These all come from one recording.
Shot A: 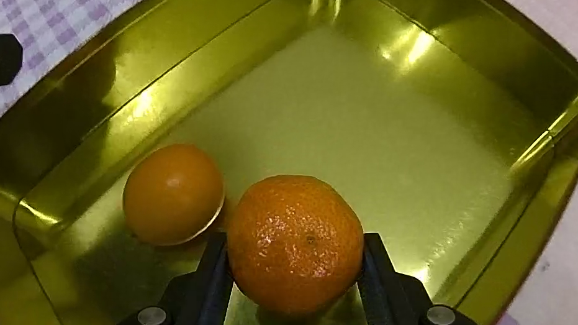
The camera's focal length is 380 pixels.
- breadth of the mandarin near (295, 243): 0.038 m
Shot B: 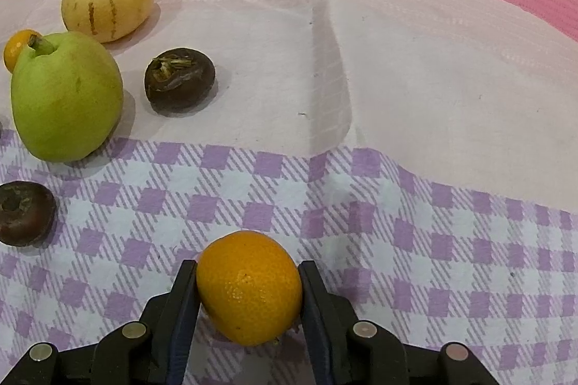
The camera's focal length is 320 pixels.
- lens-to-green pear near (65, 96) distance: 0.116 m
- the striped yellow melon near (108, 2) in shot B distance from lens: 0.160 m
